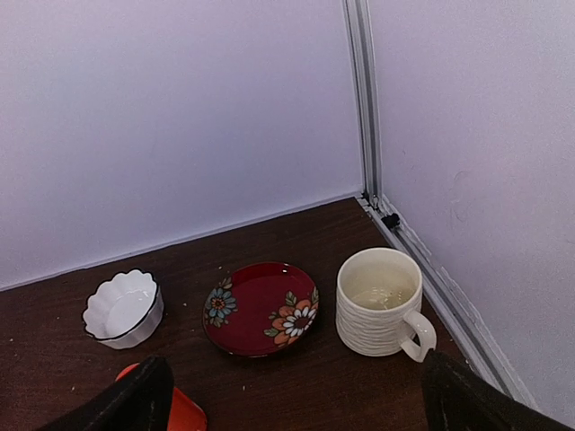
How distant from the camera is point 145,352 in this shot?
0.362m

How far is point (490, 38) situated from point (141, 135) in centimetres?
51.9

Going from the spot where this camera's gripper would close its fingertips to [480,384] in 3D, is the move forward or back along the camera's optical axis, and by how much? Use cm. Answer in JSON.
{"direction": "back", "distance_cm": 2.7}

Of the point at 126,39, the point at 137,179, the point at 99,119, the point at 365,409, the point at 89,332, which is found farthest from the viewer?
the point at 137,179

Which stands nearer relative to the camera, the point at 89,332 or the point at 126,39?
the point at 89,332

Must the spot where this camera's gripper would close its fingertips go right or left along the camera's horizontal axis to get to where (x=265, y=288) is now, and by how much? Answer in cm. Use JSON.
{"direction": "left", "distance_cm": 3.9}

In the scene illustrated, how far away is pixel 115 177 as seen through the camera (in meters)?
0.499

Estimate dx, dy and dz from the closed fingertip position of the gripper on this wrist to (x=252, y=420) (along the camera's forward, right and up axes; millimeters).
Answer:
(180, -43, -166)

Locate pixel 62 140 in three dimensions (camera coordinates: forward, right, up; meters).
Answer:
(0.438, -0.421, 0.134)

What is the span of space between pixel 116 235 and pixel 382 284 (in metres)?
0.516

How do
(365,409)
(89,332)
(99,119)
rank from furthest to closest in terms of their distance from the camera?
(99,119) > (89,332) > (365,409)

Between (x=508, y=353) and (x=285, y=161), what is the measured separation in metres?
0.474

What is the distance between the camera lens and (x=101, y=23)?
36.0 cm

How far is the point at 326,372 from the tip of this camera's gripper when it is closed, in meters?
0.252

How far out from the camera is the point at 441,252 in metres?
0.421

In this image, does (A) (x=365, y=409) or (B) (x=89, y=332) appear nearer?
(A) (x=365, y=409)

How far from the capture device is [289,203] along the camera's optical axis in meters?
0.604

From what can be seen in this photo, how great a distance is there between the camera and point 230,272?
1.552 feet

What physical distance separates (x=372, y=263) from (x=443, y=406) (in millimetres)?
267

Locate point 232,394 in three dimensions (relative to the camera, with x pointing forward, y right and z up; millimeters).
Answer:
(300, -68, -206)

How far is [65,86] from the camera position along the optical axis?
0.394 meters

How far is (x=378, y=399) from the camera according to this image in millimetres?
269

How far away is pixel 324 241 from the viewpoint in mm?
494

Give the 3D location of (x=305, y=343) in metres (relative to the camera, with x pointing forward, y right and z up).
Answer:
(0.346, 0.017, -0.157)

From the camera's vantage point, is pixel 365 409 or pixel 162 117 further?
pixel 162 117

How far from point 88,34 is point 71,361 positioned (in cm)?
52.6

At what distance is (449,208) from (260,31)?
39.4cm
